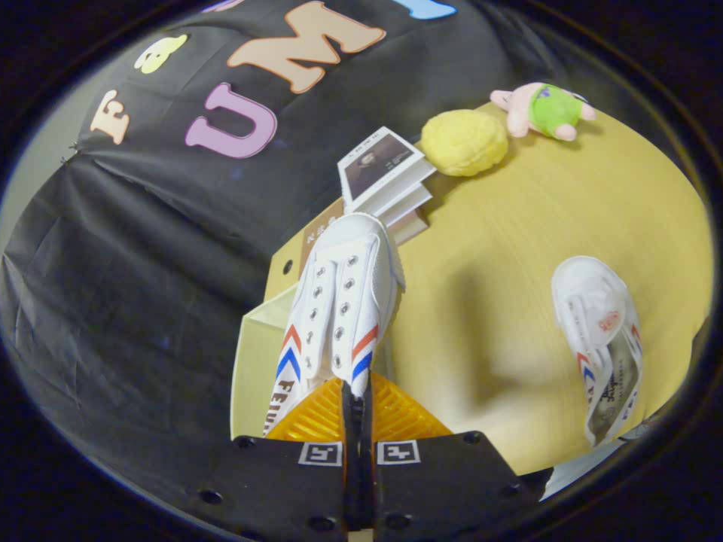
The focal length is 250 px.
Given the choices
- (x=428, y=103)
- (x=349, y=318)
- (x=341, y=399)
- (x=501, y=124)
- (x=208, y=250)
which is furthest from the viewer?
(x=208, y=250)

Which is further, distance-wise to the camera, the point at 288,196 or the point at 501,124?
the point at 288,196

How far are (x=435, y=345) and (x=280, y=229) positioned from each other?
34.03 inches

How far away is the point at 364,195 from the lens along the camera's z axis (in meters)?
0.401

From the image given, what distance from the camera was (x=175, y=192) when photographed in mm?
780

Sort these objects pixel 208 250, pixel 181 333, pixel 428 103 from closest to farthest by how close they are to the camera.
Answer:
pixel 428 103, pixel 181 333, pixel 208 250

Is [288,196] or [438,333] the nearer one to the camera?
[438,333]

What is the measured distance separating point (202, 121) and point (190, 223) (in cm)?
50.5

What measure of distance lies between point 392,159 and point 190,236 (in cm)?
88.5

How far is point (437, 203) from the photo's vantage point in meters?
0.440

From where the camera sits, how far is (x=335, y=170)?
79.2cm

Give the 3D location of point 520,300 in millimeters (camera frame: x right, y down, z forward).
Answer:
(205, 42, 271)

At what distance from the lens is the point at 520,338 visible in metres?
0.251

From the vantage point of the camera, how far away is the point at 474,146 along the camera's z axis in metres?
0.326

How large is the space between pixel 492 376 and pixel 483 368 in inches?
0.70

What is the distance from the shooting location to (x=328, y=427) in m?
0.084

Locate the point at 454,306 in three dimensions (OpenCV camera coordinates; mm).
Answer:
(134, 57, 336)

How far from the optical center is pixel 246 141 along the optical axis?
0.671 meters

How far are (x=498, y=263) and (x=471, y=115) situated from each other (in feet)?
1.013

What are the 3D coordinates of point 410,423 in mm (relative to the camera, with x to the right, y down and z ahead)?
(22, 75, 86)

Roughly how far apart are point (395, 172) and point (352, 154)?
0.783ft

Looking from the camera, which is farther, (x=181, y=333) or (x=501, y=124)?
(x=181, y=333)

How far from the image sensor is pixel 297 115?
60.3cm
